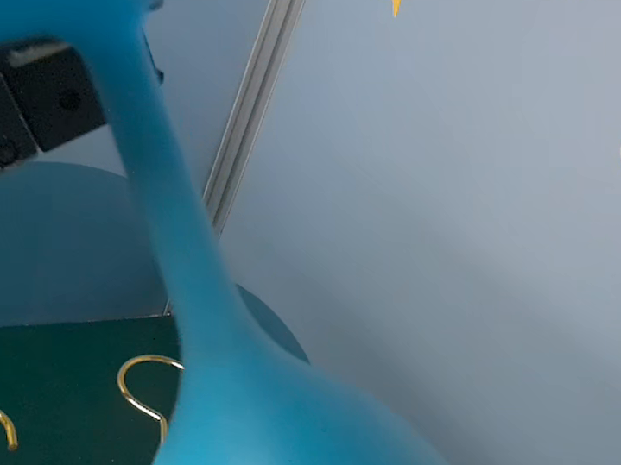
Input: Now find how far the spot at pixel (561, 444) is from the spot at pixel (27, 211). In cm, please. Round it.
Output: ~67 centimeters
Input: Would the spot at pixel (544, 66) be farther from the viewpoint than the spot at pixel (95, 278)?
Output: no
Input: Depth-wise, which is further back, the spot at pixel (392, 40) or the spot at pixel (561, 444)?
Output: the spot at pixel (392, 40)
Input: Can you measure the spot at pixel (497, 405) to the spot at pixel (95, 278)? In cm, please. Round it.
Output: ~58 centimeters
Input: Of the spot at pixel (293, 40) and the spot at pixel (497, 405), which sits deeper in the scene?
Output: the spot at pixel (293, 40)
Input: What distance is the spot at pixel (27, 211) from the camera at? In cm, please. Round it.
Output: ~75 centimeters
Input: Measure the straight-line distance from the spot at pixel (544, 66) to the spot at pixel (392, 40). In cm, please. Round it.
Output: ~19 centimeters
